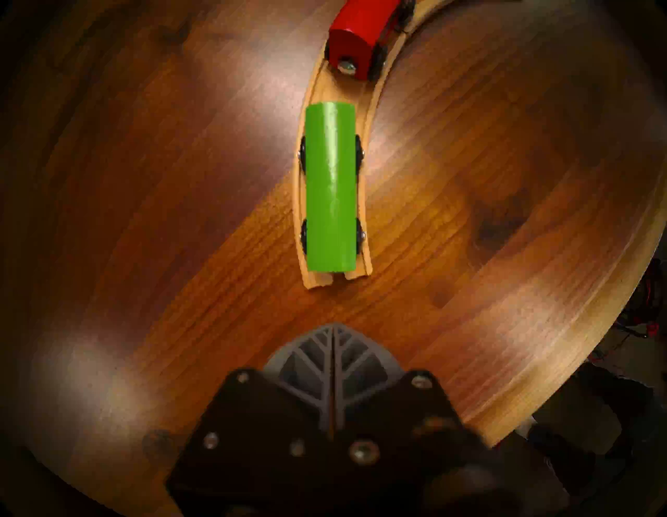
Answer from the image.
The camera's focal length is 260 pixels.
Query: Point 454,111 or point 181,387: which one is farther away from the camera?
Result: point 181,387
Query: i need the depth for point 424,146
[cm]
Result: 14.5 cm
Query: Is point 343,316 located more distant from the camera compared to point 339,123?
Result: yep
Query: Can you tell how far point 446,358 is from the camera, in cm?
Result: 16.1 cm
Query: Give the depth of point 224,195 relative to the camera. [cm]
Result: 14.9 cm
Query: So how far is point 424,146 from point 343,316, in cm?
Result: 11.5 cm
